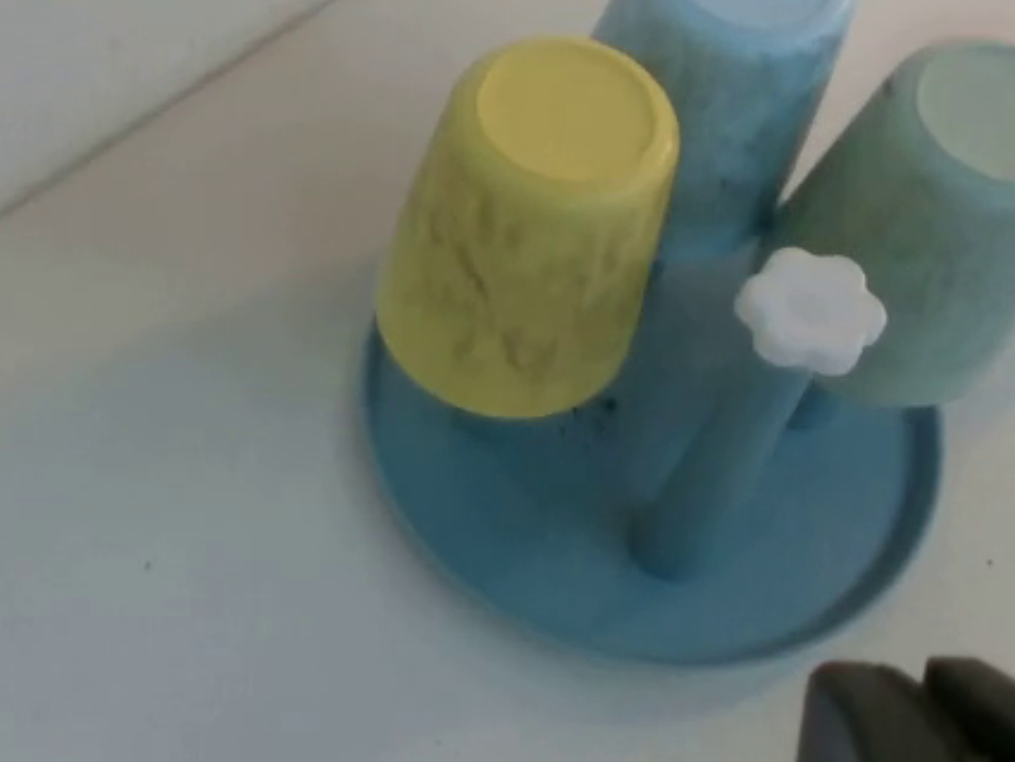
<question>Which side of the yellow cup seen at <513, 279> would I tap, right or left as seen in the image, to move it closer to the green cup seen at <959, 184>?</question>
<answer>left</answer>
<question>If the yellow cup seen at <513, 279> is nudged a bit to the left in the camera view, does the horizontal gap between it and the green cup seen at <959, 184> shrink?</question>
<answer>no</answer>
